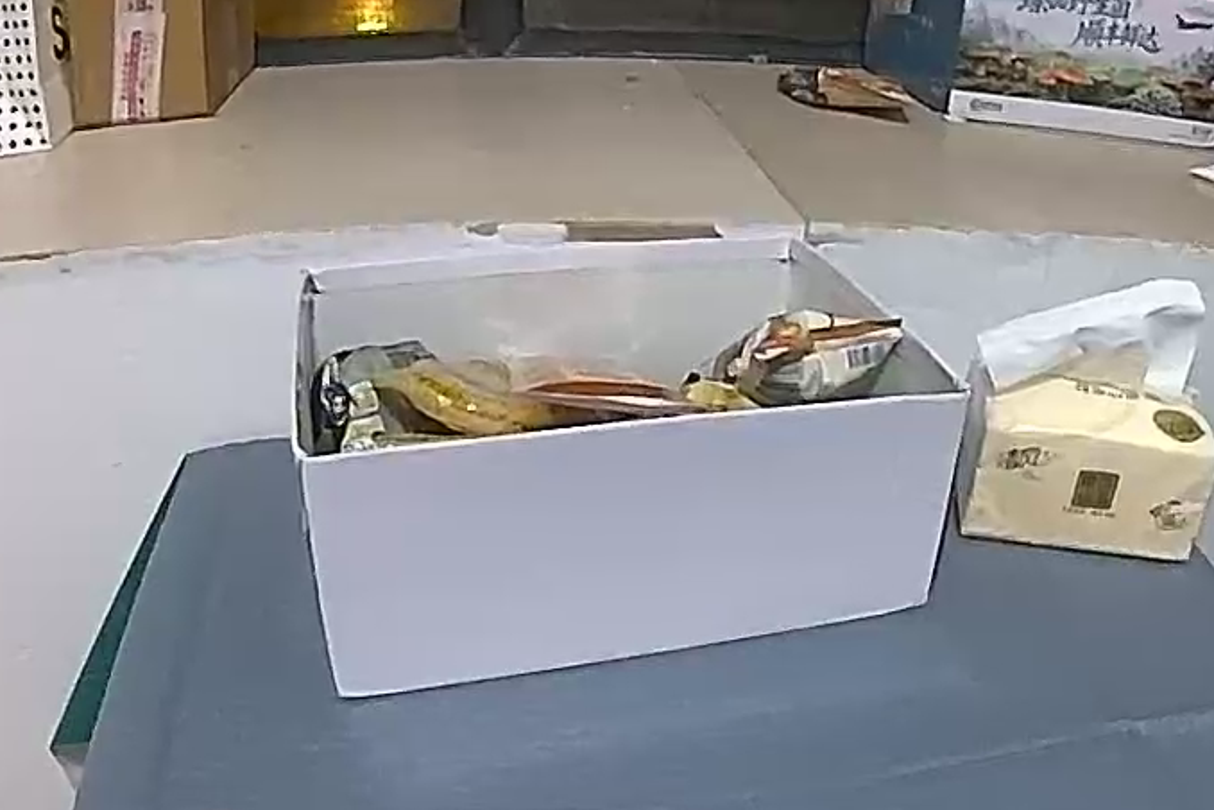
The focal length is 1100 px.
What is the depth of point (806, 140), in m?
0.801
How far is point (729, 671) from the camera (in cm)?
48.1
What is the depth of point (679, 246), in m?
0.602
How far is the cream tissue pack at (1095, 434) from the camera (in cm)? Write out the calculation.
Real size ≈ 13.8 cm
Edges: (1083, 549), (1111, 292)
Apparent size = √((1111 - 1083)² + (549 - 292)²) = 259 px
Depth = focal length × real size / apparent size = 1100 × 13.8 / 259 = 58.6 cm
